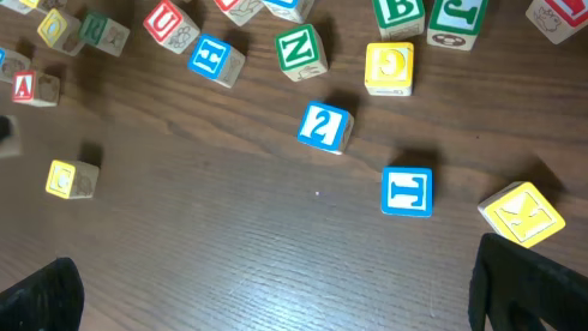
Please estimate the fingertips' distance from the blue-edged cube located at [406, 181]. (in millimetres) No need to be exact. 176
You're trying to reach the yellow cube located at [517, 211]. Move left or right? right
Would the hand remain short of the yellow cube located at [517, 211] following a 210 mm forward move along its axis? (yes/no) no
